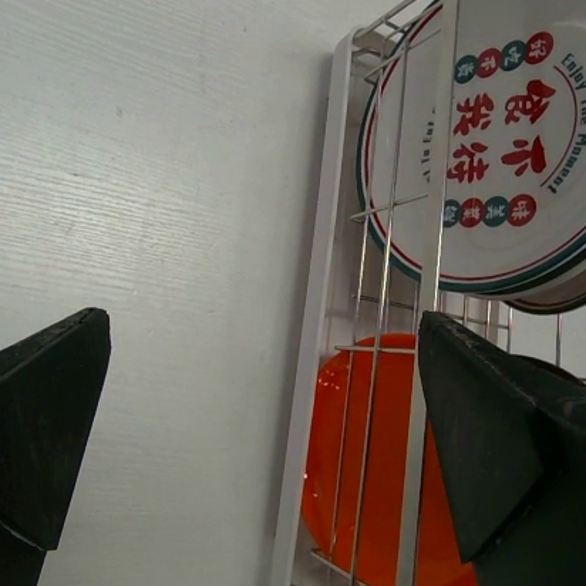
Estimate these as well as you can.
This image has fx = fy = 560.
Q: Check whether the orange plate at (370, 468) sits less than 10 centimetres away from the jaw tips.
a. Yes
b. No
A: b
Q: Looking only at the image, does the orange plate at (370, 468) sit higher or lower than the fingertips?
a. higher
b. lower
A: b
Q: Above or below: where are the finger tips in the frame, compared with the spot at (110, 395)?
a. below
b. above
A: b
